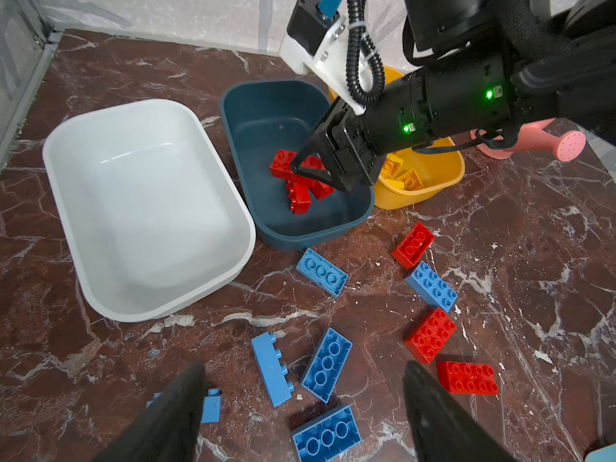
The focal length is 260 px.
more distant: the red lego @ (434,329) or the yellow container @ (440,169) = yellow container
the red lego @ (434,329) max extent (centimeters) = 7
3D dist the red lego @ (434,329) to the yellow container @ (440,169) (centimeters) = 25
